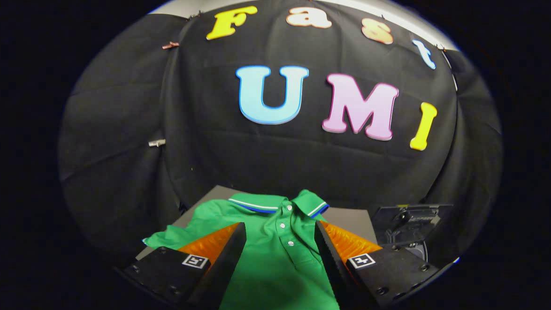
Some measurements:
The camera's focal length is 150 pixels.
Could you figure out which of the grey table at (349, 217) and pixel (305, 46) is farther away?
Pixel (305, 46)
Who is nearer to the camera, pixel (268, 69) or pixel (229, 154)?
Pixel (268, 69)
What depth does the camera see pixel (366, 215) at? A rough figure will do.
0.37 m
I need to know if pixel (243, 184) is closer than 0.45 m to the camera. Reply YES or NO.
NO
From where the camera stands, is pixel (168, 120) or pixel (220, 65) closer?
Pixel (220, 65)
